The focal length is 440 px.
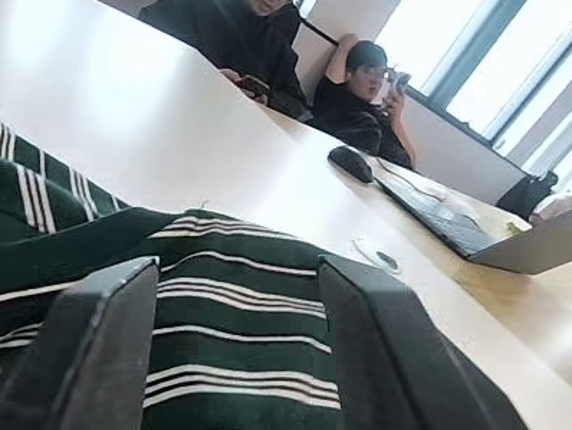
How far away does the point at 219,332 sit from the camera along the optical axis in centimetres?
17.9

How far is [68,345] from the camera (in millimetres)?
59

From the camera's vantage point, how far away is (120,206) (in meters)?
0.244

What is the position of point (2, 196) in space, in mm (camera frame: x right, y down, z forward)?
(-124, -9, 178)

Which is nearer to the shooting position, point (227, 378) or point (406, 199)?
point (227, 378)

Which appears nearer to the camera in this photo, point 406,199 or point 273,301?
point 273,301

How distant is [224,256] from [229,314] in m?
0.035

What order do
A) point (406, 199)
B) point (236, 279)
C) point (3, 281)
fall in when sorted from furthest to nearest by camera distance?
point (406, 199) > point (236, 279) > point (3, 281)

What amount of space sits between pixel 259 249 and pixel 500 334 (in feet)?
1.152

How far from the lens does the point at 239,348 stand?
0.177 metres

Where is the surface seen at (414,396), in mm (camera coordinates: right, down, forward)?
(17, 24, 60)

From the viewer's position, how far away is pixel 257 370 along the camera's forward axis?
171 mm

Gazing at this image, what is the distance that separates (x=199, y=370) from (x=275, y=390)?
0.031 metres

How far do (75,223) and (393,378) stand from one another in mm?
175

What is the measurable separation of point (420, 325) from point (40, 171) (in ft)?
0.695

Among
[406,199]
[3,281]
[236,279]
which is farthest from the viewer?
[406,199]

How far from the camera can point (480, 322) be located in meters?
0.467

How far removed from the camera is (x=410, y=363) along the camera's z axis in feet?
0.208

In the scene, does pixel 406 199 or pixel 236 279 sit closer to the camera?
pixel 236 279

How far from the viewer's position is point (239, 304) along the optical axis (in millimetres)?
197

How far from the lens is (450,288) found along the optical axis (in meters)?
0.510

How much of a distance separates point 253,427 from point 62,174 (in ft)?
0.551

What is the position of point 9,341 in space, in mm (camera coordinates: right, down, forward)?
(-100, 46, 144)
